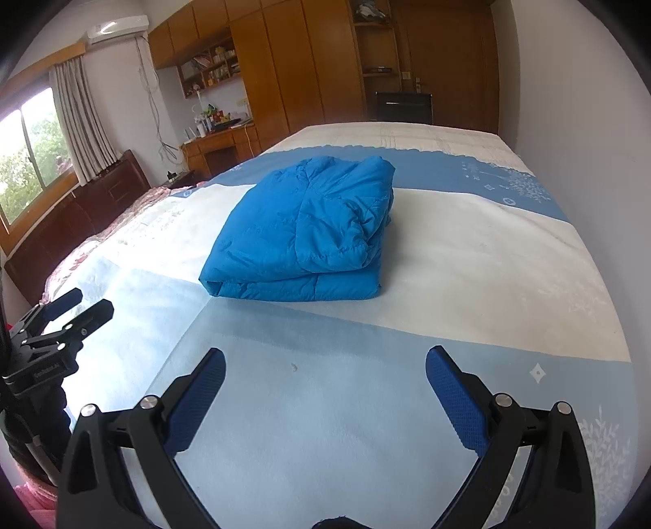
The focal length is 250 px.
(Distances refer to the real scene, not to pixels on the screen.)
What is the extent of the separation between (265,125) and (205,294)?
7.911 ft

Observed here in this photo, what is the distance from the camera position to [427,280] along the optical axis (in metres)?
0.293

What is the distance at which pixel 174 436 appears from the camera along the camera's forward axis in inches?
2.21

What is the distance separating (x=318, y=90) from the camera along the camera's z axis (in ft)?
5.807

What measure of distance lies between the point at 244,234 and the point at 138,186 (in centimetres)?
273.6

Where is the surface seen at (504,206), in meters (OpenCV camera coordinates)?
(0.362, -0.135, 0.393)

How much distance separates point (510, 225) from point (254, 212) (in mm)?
433

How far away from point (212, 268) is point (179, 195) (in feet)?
2.047

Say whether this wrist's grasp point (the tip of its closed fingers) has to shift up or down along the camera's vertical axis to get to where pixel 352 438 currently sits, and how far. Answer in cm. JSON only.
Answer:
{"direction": "down", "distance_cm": 10.3}

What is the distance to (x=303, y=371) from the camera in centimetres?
23.4

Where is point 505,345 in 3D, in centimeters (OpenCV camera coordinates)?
(19.5, 7.7, 21.0)

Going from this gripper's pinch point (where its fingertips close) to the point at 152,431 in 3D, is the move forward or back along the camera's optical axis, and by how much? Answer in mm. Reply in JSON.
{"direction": "back", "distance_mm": 81}

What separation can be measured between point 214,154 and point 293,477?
3.181 meters

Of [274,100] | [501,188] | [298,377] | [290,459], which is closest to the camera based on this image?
[290,459]

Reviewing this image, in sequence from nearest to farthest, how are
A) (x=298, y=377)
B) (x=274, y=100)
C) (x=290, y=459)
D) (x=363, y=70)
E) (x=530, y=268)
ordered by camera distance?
1. (x=290, y=459)
2. (x=298, y=377)
3. (x=530, y=268)
4. (x=363, y=70)
5. (x=274, y=100)

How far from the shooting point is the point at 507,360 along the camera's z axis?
198 millimetres

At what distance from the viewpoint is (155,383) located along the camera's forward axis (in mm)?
238

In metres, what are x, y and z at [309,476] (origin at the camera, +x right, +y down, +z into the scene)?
(-0.012, 0.166, 0.156)

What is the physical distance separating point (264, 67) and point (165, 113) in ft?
5.038

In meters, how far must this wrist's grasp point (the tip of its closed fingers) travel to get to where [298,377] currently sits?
0.122

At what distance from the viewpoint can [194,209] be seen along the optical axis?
1.918ft

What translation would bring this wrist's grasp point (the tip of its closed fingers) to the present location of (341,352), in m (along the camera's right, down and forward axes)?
(0.016, 0.042, 0.115)

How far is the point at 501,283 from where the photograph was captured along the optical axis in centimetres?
26.9

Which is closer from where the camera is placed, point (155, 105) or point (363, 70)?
point (363, 70)

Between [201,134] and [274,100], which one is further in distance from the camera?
[201,134]

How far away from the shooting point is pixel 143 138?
79.95 inches

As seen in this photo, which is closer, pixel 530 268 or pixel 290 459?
pixel 290 459
